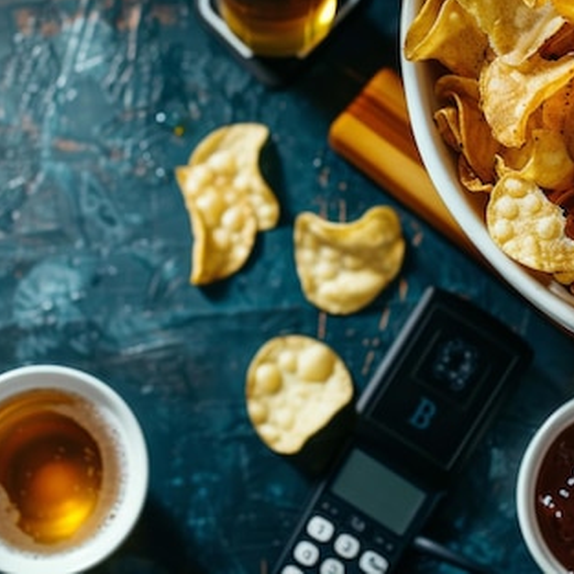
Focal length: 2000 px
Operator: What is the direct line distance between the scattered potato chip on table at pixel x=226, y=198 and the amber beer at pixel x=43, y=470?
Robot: About 130 mm
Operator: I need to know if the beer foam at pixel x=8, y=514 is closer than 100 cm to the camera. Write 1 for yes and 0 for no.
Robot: 1
